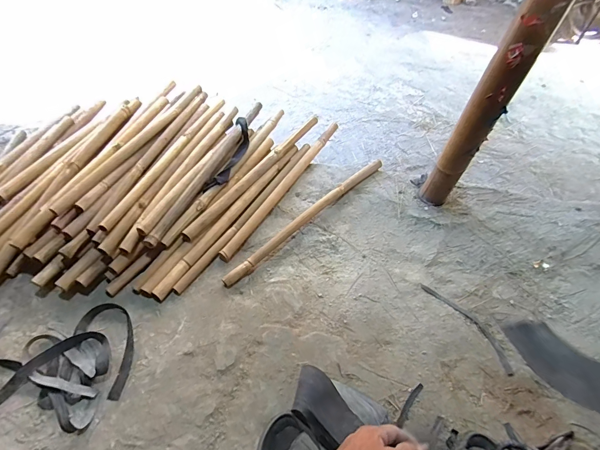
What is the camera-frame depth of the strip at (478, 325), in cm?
81.4
